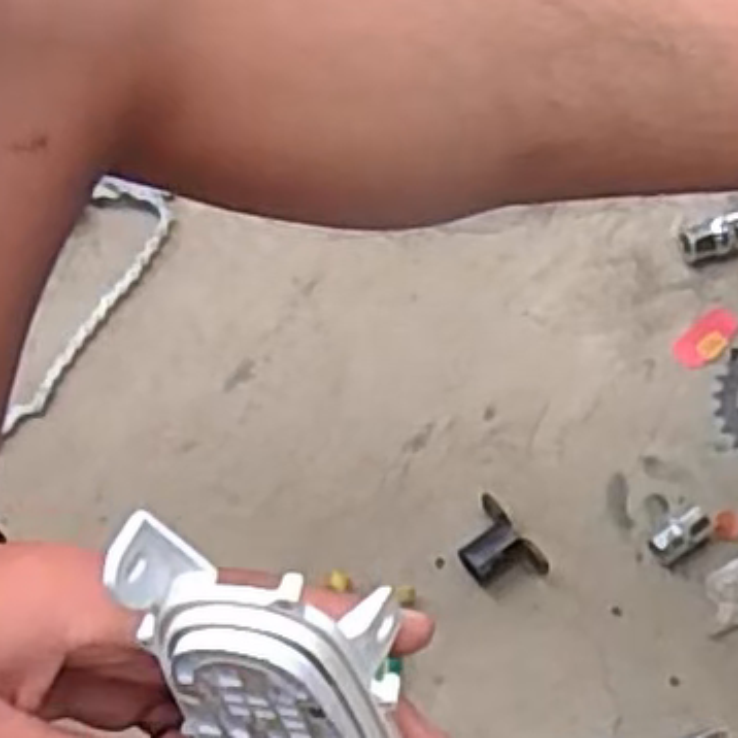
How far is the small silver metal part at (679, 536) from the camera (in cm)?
79.9
